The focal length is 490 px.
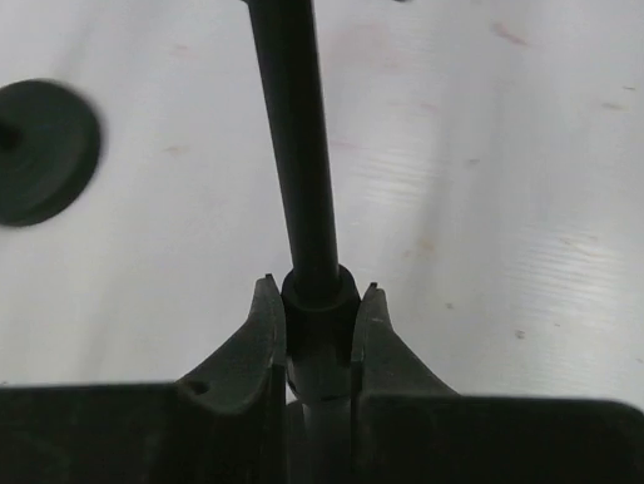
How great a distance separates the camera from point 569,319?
0.858ft

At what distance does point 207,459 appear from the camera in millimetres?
39

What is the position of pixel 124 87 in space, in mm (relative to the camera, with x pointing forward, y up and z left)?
(358, 111, 141)

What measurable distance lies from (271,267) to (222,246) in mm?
35

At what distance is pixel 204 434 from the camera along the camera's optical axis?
0.126ft

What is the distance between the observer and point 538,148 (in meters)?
0.293

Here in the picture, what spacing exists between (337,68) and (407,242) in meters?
0.133

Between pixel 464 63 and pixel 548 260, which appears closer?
pixel 548 260

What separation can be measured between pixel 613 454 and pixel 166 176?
32.8 centimetres

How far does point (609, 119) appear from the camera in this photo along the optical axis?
0.290 metres

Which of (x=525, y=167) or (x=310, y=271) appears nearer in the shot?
(x=310, y=271)

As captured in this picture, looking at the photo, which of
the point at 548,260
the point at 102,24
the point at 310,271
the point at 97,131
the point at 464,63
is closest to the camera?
the point at 310,271

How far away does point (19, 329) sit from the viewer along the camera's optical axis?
31.5 centimetres

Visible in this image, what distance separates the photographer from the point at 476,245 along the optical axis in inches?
11.11

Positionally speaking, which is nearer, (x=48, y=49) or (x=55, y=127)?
(x=55, y=127)

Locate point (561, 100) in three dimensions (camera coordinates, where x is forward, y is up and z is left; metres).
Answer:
(0.299, 0.089, -0.152)

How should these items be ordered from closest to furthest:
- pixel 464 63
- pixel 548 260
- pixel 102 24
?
pixel 548 260 → pixel 464 63 → pixel 102 24

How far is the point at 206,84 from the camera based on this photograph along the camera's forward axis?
1.138 feet

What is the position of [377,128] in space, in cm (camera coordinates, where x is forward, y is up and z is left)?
(31.5, 7.3, -3.6)

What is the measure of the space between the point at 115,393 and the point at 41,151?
34.9 cm

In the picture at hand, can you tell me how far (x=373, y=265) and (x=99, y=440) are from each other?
0.853 ft

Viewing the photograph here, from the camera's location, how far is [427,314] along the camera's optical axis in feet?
0.904

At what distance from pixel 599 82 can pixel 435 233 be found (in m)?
0.146
